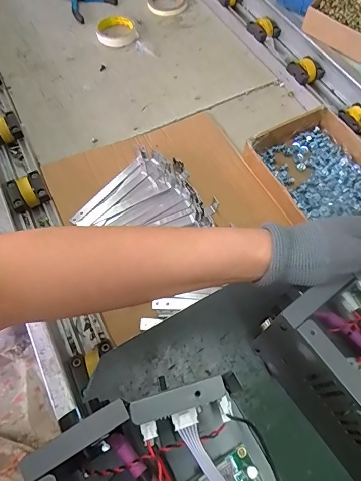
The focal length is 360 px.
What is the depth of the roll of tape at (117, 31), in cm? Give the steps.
Opposite edges: (95, 34), (138, 34)
True span ≈ 9.5 cm
Apparent span = 138 - 95 = 43 px
Distance = focal length · true span / apparent span = 360 · 9.5 / 43 = 79.5 cm
